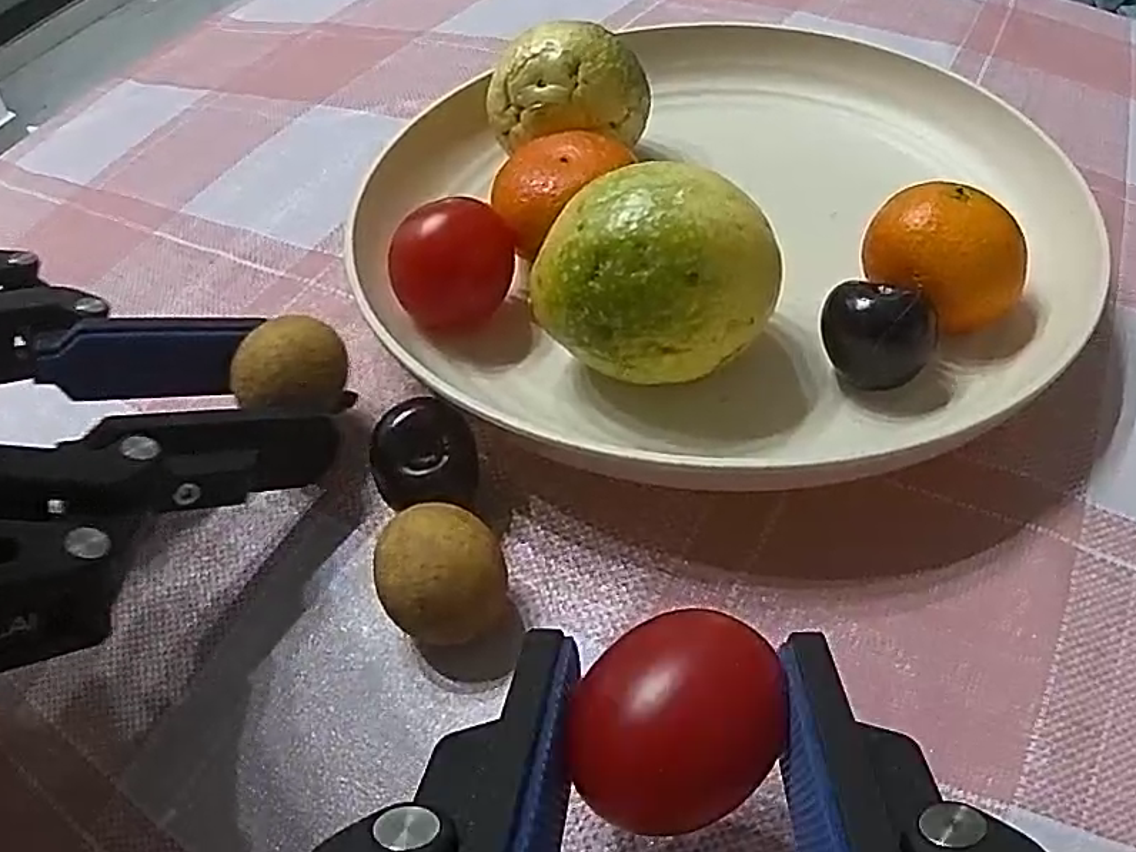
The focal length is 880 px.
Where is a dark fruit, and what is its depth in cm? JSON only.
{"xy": [423, 451], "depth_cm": 16.4}
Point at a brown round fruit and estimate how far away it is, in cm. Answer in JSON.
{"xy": [291, 363], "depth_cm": 16.5}
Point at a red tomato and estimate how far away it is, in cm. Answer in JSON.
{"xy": [677, 722], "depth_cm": 10.1}
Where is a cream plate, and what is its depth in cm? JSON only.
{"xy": [848, 106], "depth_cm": 26.9}
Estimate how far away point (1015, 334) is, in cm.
20.1
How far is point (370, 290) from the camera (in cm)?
18.9
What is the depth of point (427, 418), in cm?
16.7
